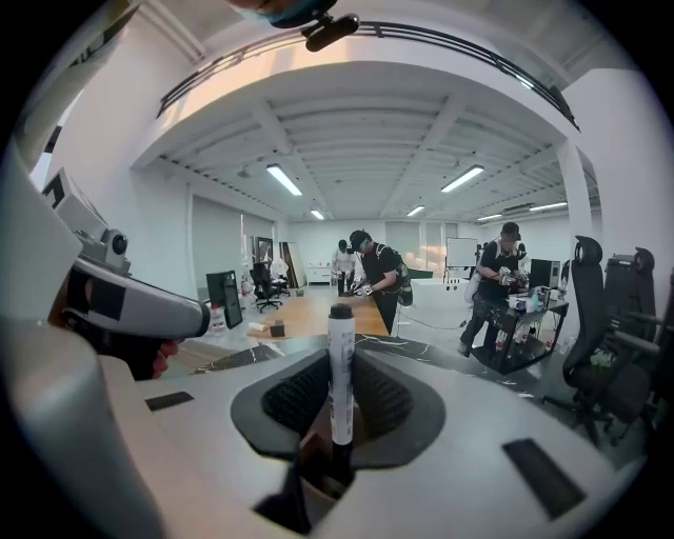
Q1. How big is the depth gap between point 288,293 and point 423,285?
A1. 1.65 m

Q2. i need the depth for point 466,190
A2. 3.20 m

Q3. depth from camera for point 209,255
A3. 3.06 m

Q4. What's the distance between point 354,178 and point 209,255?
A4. 3.76 m

